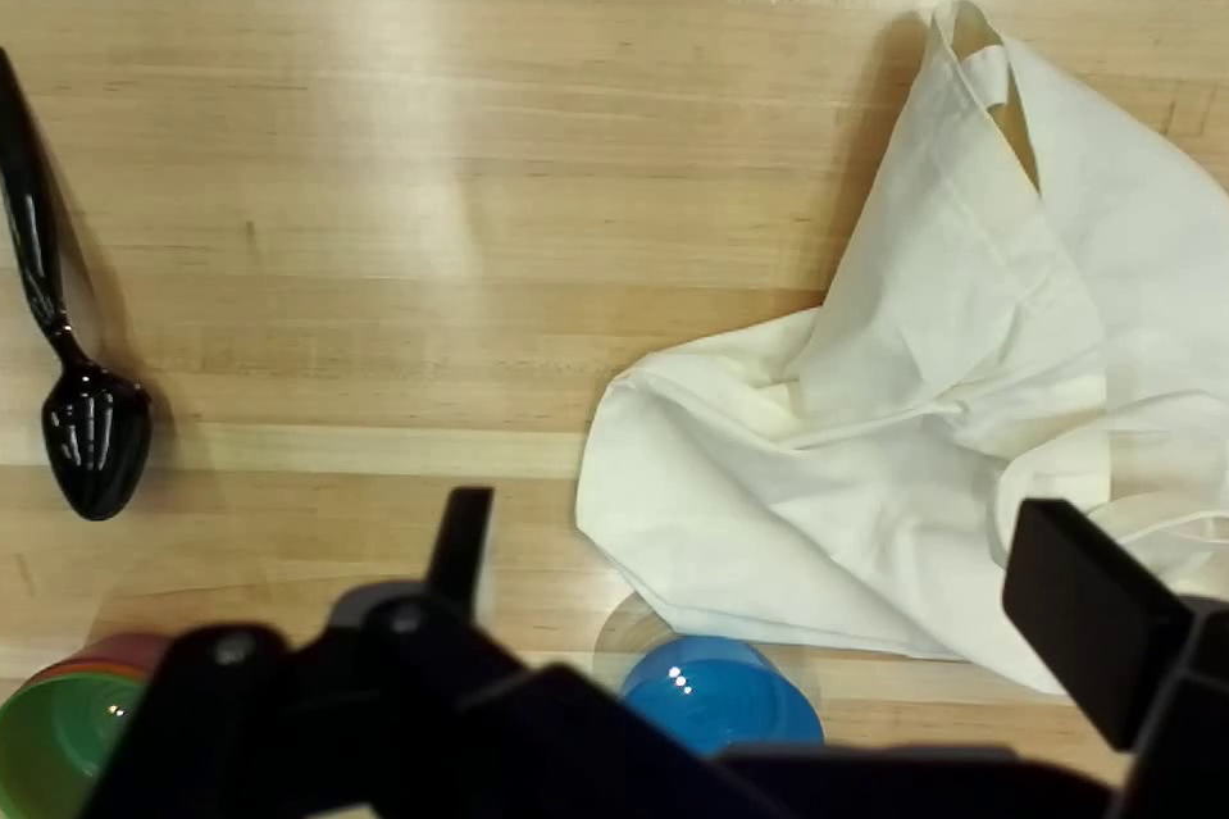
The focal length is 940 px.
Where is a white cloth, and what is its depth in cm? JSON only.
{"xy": [1060, 344], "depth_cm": 40.4}
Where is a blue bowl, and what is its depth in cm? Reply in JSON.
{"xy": [701, 687], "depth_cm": 51.5}
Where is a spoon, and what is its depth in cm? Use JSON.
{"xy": [98, 408], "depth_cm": 46.0}
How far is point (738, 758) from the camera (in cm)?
9.5
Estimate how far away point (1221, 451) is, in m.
0.44
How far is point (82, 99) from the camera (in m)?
0.44
